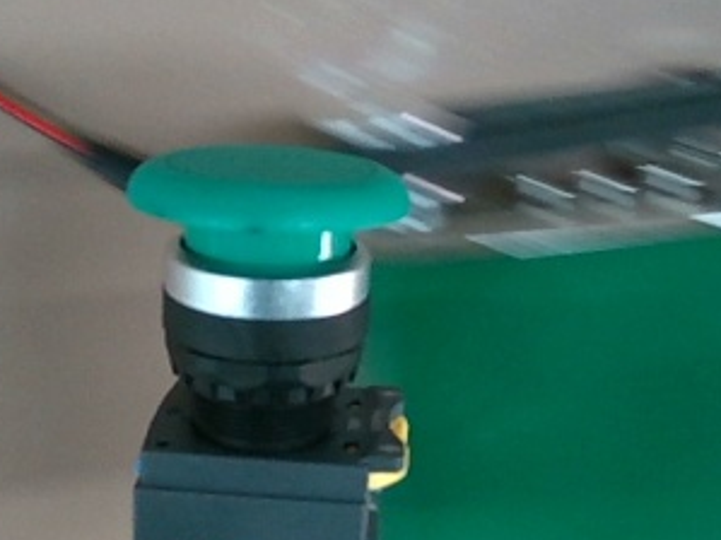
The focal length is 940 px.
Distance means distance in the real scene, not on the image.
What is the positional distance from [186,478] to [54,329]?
154 mm

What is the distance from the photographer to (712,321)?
0.213m

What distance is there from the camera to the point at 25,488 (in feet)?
0.919

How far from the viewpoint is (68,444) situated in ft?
0.909

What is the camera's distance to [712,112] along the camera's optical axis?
0.223 meters

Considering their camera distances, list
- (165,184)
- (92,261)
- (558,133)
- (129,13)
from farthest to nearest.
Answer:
(92,261)
(129,13)
(558,133)
(165,184)

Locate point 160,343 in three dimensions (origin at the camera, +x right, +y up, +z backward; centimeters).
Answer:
(-5.8, -2.1, -27.0)

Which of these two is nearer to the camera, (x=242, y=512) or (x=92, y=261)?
(x=242, y=512)

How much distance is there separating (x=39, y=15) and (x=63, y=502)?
145mm

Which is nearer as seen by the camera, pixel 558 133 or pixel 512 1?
pixel 558 133

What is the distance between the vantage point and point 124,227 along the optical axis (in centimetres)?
25.7

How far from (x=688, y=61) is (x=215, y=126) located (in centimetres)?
13.2

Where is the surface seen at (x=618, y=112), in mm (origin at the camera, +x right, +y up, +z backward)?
(58, 35, -212)

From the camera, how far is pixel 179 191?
0.402 feet

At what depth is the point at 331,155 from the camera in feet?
0.469

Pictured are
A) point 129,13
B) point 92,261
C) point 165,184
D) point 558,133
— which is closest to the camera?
point 165,184

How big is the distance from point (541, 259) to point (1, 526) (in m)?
0.189

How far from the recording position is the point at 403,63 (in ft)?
0.827

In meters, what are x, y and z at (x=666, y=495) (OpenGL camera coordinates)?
(0.073, -0.054, -0.228)

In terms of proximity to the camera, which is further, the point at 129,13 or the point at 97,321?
the point at 97,321

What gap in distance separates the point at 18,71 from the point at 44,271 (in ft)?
0.183

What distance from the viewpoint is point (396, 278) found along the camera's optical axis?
20.2cm

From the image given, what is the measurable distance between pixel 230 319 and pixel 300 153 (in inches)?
1.35
